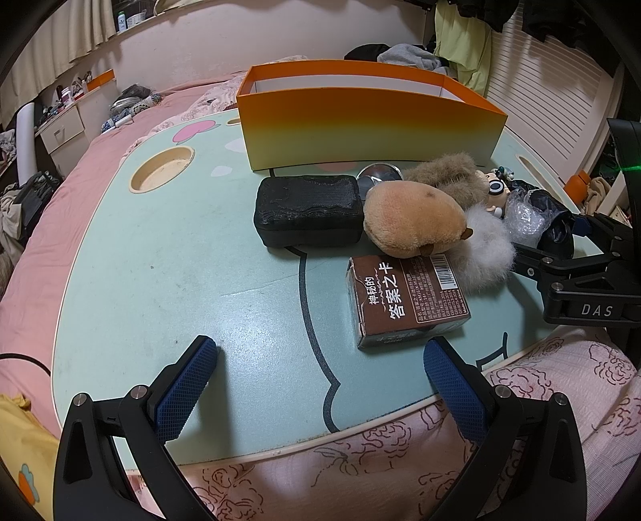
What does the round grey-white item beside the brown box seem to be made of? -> It seems to be made of soft, fluffy fur or faux fur.
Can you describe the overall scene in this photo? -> A pale green table with rounded edges stands on a bed with pink bedding, holding a box, a black case and some soft, furry items. Two black gripper fingers with blue pads reach in from the bottom of the view. Clothes, a white drawer unit and a curtain can be seen in the room behind.
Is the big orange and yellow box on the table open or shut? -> Open at the top
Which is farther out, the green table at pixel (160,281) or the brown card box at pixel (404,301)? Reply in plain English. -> Of the green table at pixel (160,281) and the brown card box at pixel (404,301), the camera is farther from the green table.
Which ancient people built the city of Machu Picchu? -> The Inca built Machu Picchu in the 15th century.
